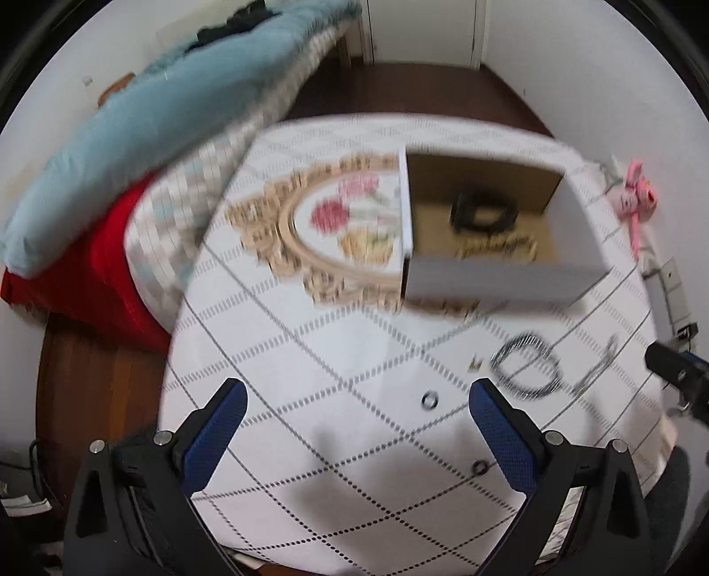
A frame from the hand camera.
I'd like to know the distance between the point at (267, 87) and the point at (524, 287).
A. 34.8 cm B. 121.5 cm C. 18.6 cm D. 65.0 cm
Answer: D
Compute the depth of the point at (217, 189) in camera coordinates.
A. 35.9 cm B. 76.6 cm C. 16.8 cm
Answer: A
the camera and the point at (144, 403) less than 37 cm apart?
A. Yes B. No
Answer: B
